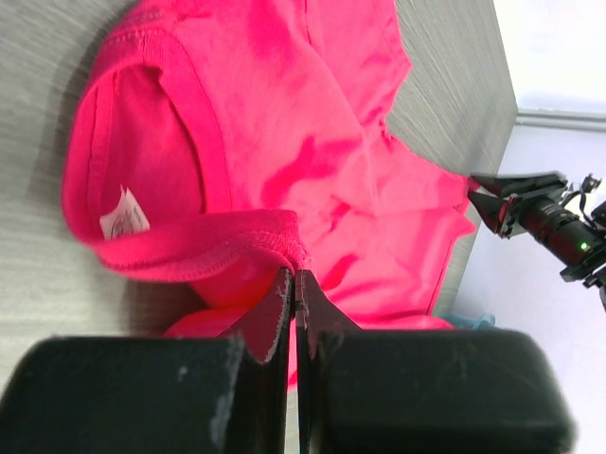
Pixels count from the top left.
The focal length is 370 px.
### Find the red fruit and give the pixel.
not found

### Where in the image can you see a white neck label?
(x=124, y=216)

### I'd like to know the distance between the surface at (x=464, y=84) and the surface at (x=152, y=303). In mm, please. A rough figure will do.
489

